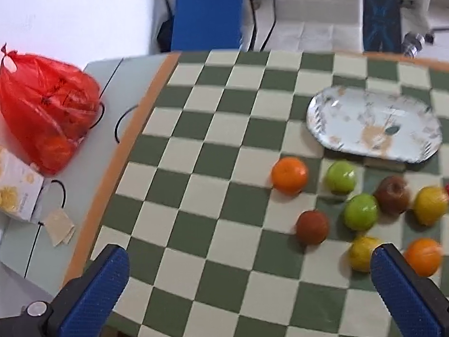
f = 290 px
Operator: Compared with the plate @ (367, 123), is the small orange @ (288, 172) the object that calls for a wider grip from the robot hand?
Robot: no
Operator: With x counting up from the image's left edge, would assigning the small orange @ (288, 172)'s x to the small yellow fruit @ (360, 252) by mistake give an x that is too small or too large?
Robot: too small
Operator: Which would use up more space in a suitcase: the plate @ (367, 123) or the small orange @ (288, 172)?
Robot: the plate
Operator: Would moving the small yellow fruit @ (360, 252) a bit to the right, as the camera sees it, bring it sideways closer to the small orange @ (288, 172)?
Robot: no
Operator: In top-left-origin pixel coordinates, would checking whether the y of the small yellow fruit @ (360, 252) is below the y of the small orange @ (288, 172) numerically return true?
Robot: no
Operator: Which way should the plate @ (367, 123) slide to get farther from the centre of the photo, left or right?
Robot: right
